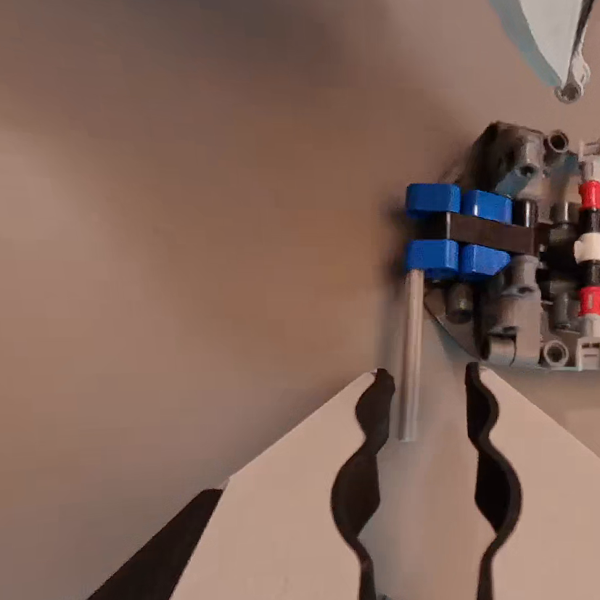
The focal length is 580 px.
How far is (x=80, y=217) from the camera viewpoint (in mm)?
158

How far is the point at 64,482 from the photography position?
5.43 inches

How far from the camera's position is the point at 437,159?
0.187 metres

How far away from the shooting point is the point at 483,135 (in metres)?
0.176

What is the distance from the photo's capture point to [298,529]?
0.270 feet

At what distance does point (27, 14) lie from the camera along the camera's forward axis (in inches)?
6.73

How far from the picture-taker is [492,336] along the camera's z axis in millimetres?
154

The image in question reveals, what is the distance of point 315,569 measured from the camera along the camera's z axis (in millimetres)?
74
